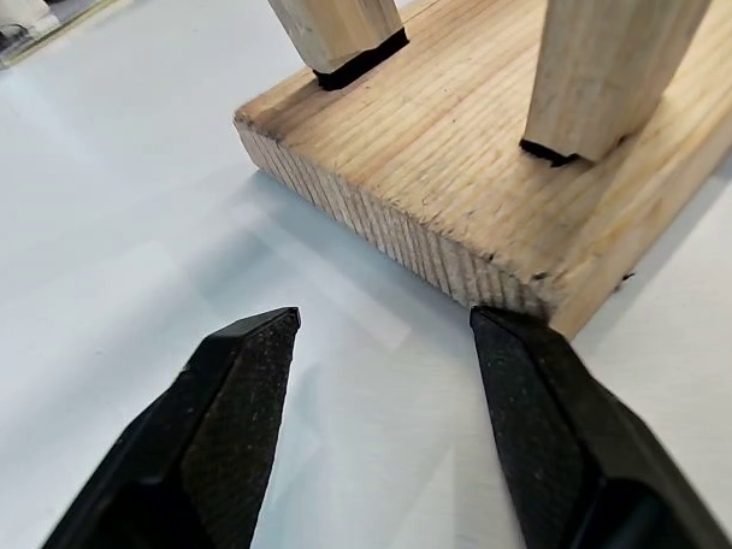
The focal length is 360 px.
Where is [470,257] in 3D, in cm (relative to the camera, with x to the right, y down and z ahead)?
(2.6, -0.4, 8.9)

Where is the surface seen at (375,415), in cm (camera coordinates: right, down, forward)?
(0.2, 3.7, 9.4)

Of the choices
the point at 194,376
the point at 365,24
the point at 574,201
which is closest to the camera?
the point at 194,376

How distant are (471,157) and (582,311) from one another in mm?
53

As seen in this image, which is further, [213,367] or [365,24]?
[365,24]

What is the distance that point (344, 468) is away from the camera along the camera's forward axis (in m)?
0.09

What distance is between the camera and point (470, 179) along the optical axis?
4.03 inches

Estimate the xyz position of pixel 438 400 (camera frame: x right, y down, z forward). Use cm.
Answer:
(1.9, 3.3, 9.3)

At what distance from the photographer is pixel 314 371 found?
106mm

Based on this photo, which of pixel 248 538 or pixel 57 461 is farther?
pixel 57 461

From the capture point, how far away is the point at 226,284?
5.41 inches

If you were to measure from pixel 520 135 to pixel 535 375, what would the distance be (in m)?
0.08

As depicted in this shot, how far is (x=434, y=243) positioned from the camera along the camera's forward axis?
0.10m

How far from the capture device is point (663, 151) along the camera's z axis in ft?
0.30

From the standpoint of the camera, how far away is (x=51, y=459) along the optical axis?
0.11 m

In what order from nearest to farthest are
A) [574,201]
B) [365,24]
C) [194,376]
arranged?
[194,376] → [574,201] → [365,24]

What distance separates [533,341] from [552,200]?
0.04m

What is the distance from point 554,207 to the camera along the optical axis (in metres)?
0.09

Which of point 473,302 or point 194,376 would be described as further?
point 473,302

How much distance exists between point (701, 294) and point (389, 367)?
0.08 meters

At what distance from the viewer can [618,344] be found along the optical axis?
0.295ft

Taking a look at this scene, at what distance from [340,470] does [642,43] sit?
0.11 metres

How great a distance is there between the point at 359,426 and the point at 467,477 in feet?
0.09
